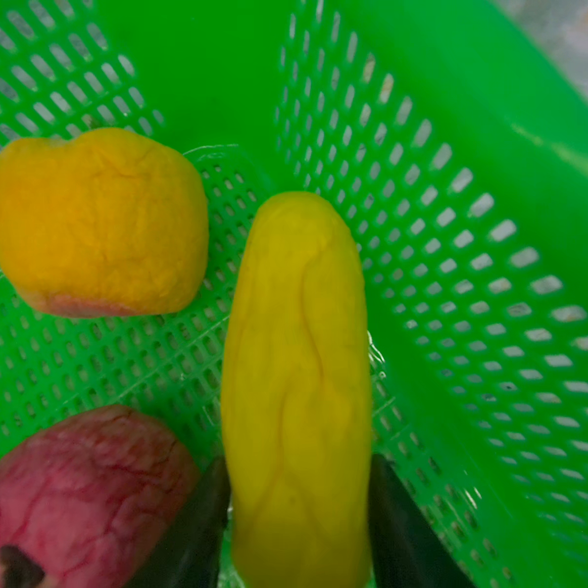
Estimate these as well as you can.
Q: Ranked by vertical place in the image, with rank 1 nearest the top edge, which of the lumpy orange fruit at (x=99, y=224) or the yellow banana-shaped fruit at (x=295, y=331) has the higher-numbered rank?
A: The yellow banana-shaped fruit.
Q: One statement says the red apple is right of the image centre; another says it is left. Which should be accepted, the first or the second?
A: The second.
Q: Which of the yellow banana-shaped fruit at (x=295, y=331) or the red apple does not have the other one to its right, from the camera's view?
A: The yellow banana-shaped fruit.
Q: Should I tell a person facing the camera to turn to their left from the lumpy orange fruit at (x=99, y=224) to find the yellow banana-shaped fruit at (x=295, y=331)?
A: Yes.
